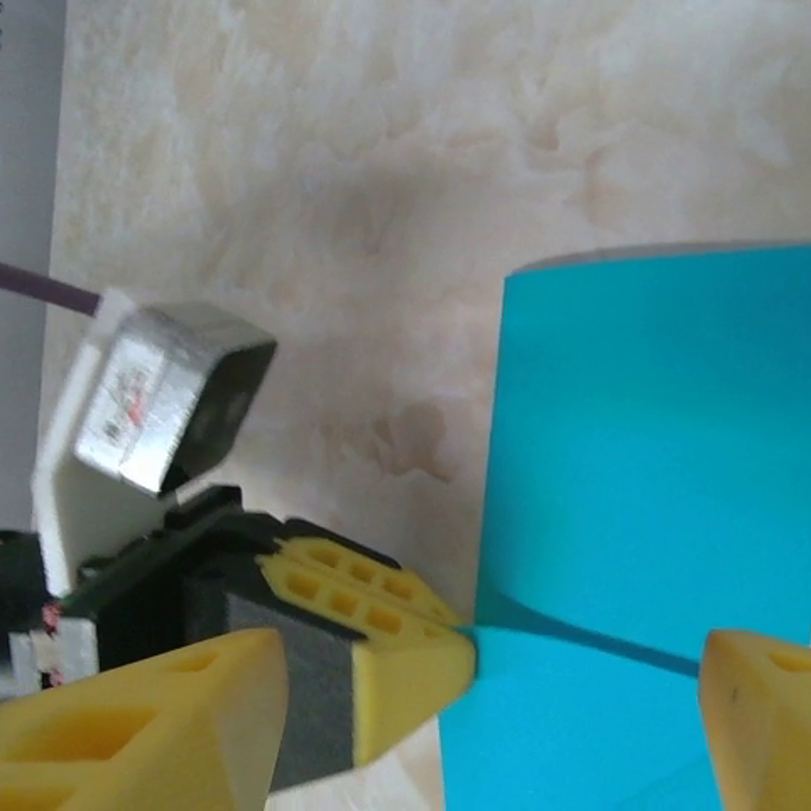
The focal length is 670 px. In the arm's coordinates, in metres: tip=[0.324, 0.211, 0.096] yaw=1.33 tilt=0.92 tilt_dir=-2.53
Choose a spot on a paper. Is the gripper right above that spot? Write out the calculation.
Paper: at (676, 423)
Where the gripper would land: (745, 589)
Offset right in the image ≈ -0.016 m
Offset up in the image ≈ 0.039 m
Image right, in the arm's axes = (cos(yaw), sin(yaw)) = (cos(1.33), sin(1.33)) = (0.238, 0.971)
Image up, in the arm's axes = (-sin(yaw), cos(yaw)) = (-0.971, 0.238)
Move = offset right × image right + offset up × image up = -0.016 × (0.238, 0.971) + 0.039 × (-0.971, 0.238) = (-0.042, -0.006) m
New position = tip + move = (0.324, 0.211) + (-0.042, -0.006) = (0.282, 0.205) m
Distance to move = √((-0.042)² + (-0.006)²) = 0.042 m
Lined up (within 0.02 m)? 0.042 ≥ 0.02, so no
